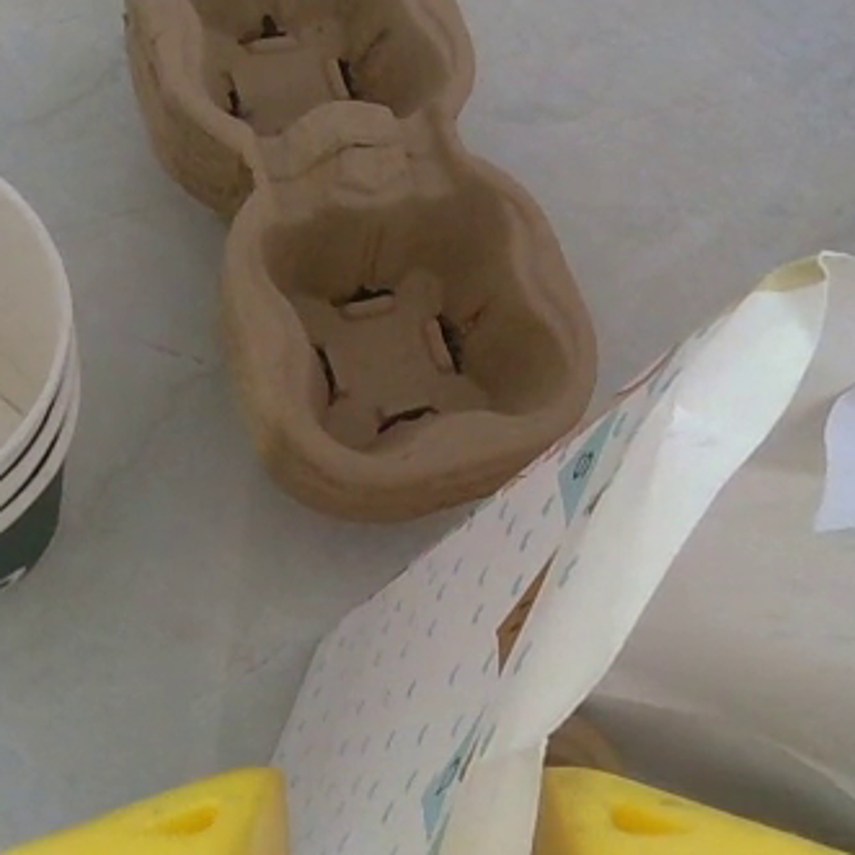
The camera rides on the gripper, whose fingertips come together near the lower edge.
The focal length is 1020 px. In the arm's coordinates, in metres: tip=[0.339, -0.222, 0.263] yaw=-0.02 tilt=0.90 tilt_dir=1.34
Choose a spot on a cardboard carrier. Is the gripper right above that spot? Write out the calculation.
Cardboard carrier: pixel (347, 205)
Going straight down, the gripper lands at: (415, 823)
Offset right in the picture: about 0.021 m (measured in the arm's xy plane; from this camera angle, the point appears left of the landing spot)
Offset up in the picture: about 0.185 m
Picture right, in the arm's axes = (cos(yaw), sin(yaw)) = (cos(-0.02), sin(-0.02)) = (1.000, -0.020)
Picture up, in the arm's axes = (-sin(yaw), cos(yaw)) = (0.020, 1.000)
Move = offset right * picture right + offset up * picture up = 0.021 * (1.000, -0.020) + 0.185 * (0.020, 1.000) = (0.025, 0.185) m
Goal = tip + move = (0.339, -0.222) + (0.025, 0.185) = (0.364, -0.037) m
Distance to move = sqrt(0.025^2 + 0.185^2) = 0.187 m
Lined up (within 0.02 m)? 0.187 >= 0.02, so no
